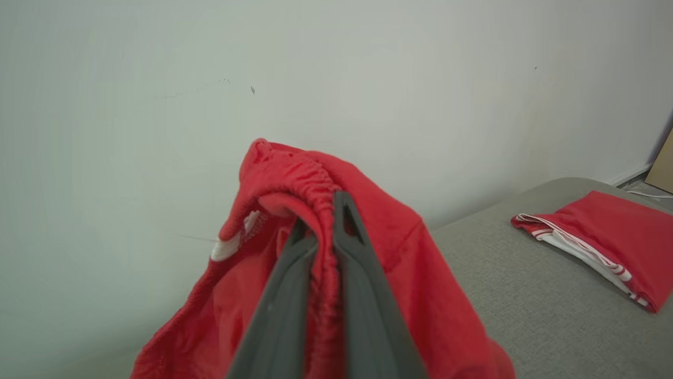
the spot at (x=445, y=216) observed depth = 64.5 centimetres.
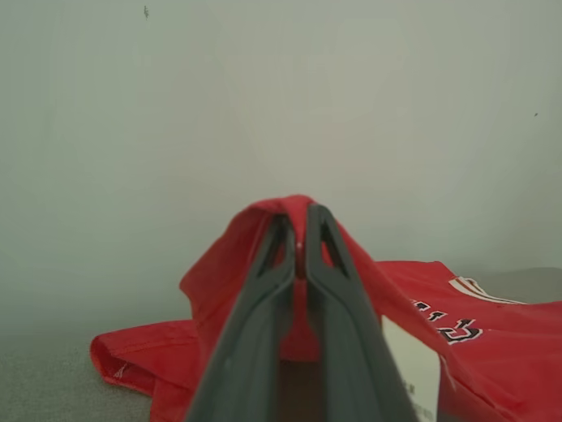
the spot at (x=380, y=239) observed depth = 55.2 centimetres.
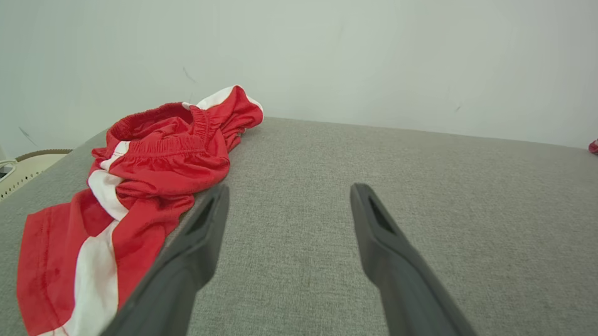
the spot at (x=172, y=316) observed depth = 6.4 centimetres.
